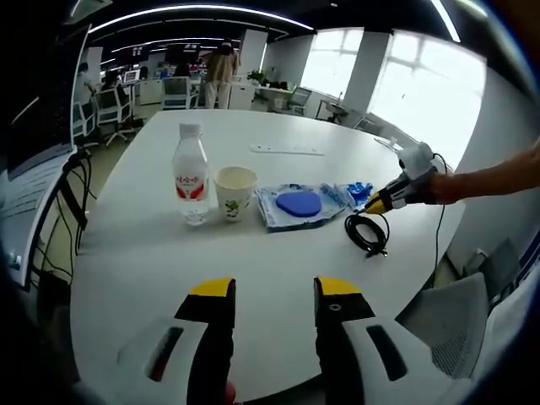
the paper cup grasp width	0.06 m.
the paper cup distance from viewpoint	0.31 m.
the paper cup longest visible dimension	0.10 m.
